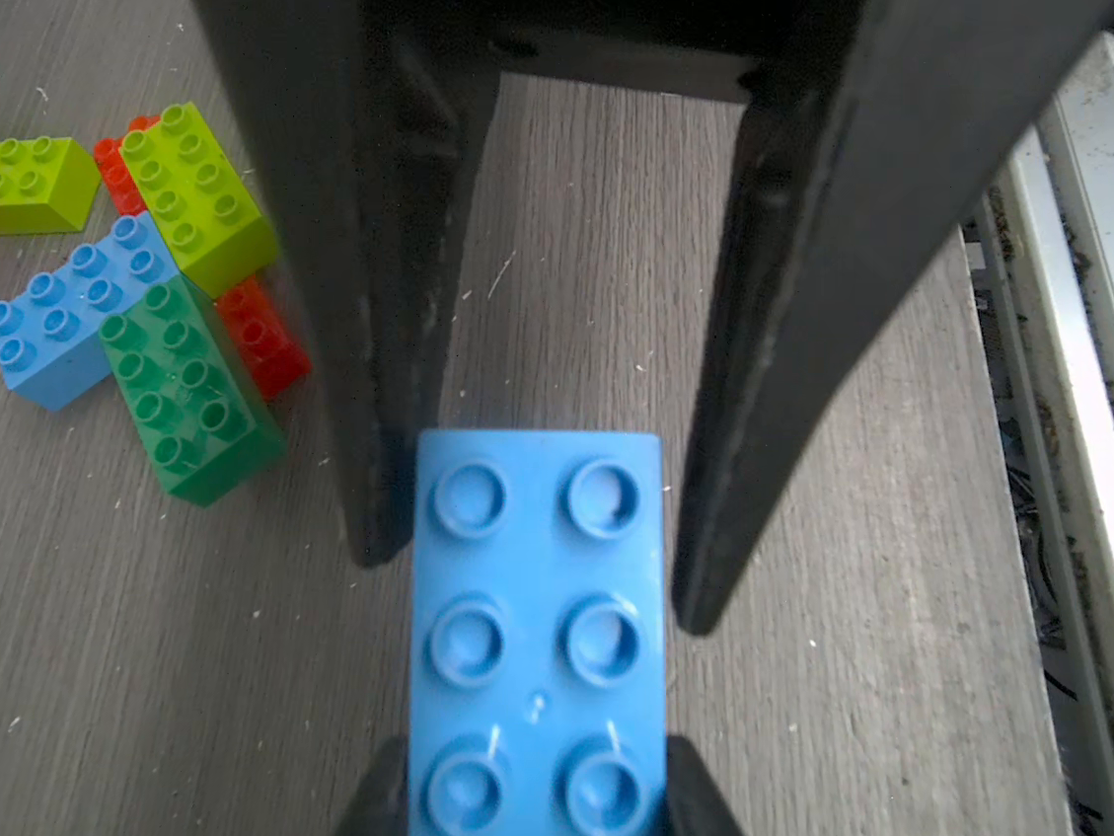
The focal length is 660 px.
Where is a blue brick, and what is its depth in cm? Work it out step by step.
Pixel: (538, 640)
Opposite edges: (410, 715), (663, 719)
Size in pixels = √((663 - 410)² + (719 - 715)²) = 253 px
Actual size ≈ 3.1 cm
Distance from the camera = focal length · actual size / size in pixels = 660 · 3.1 / 253 = 8.1 cm
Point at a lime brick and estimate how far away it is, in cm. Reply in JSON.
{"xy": [215, 228], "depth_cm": 22.6}
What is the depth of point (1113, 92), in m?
0.234
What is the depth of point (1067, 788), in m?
0.168
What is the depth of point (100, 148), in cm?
27.0
